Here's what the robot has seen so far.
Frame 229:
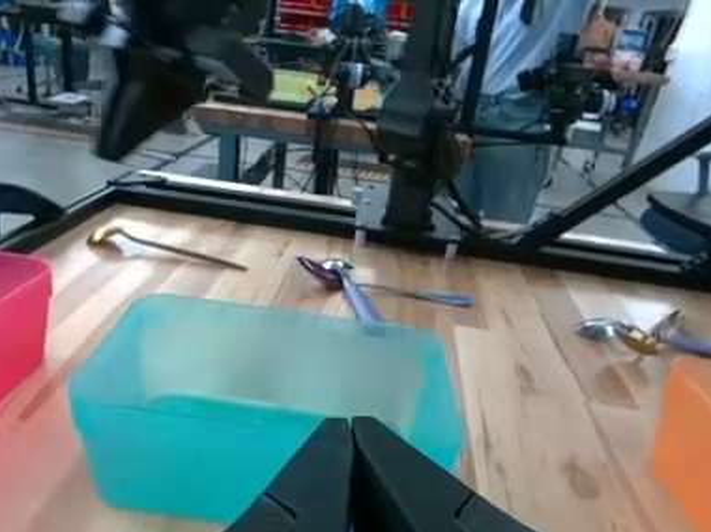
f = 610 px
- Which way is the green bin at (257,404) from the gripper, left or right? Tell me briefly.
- Should be left.
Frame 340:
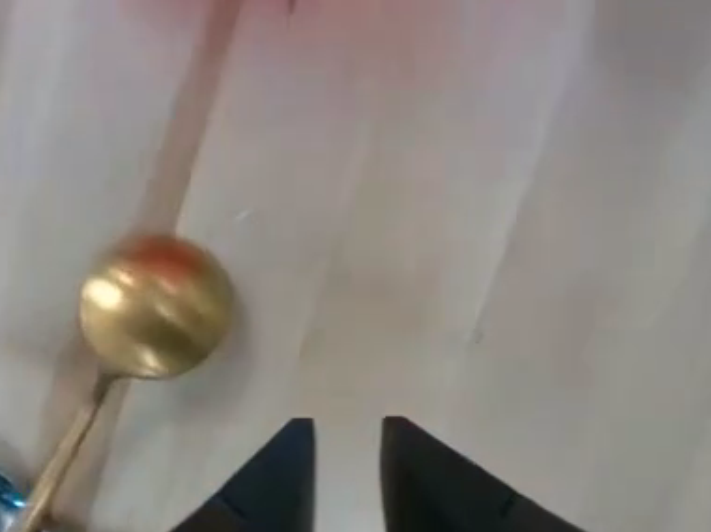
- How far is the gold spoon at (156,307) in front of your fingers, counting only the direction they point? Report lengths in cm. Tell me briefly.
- Something like 5.8 cm.
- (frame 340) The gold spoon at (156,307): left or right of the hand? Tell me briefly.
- Confirmed: left.
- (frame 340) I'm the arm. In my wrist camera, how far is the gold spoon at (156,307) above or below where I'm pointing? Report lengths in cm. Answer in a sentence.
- You need 0.9 cm up.
